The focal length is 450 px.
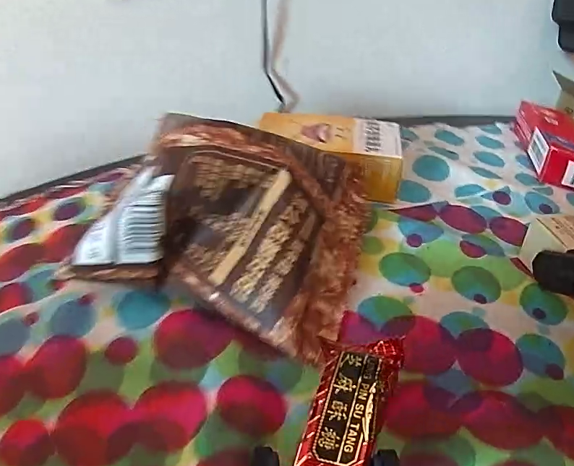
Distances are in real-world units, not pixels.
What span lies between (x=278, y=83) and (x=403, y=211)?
14.8 centimetres

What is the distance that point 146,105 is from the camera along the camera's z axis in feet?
0.98

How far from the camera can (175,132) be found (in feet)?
0.58

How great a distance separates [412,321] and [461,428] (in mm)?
53

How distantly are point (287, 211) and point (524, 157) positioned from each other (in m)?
0.24

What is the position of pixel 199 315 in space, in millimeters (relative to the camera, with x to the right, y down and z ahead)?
(-37, 33, 179)

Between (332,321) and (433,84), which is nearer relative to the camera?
(332,321)

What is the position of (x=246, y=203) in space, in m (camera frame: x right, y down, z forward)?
(-0.016, -0.012, 0.172)

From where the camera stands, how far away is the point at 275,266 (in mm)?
165

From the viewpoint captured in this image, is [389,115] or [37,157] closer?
[37,157]

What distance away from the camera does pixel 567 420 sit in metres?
0.13

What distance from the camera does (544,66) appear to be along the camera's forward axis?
38.0 centimetres

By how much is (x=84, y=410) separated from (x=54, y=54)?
0.754 ft

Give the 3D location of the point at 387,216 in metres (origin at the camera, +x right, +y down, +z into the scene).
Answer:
(0.053, -0.010, 0.236)

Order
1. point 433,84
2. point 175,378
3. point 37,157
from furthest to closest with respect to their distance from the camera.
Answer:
point 433,84
point 37,157
point 175,378

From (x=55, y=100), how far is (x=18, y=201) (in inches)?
2.86

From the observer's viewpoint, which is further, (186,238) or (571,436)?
(186,238)

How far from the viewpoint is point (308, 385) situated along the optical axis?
0.500ft

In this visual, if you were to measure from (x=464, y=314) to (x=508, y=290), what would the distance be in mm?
33

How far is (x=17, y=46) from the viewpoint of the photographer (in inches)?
9.31

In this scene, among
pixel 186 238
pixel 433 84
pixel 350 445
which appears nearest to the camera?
pixel 350 445

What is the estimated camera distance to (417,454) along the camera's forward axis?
0.418 ft

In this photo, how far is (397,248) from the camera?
21.6 centimetres
